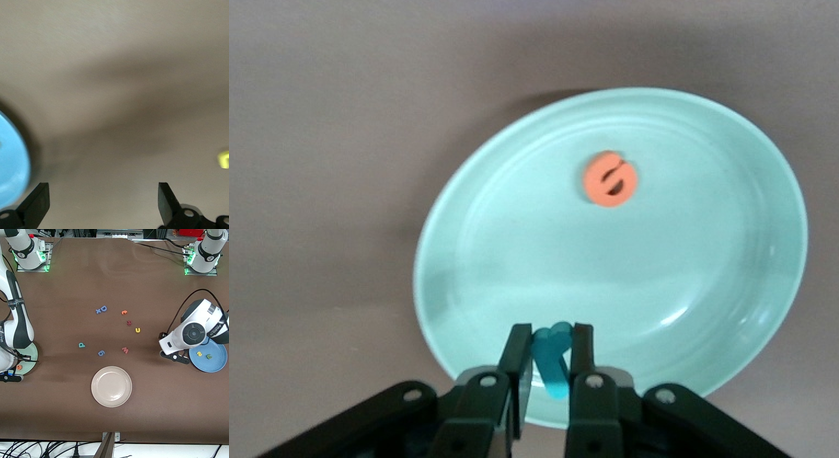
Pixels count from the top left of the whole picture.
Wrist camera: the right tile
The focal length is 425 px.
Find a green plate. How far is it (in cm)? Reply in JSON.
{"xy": [710, 293], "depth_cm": 24.8}
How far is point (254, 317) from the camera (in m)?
0.22
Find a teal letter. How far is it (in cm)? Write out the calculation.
Location: (553, 357)
Opposite edges: (549, 393), (553, 325)
Size in pixels = √((553 − 549)² + (393 − 325)²) = 68 px
Actual size ≈ 2.2 cm
Depth = focal length × actual size / size in pixels = 425 × 2.2 / 68 = 13.8 cm
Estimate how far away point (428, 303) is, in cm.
20.0
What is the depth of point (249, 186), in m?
0.19
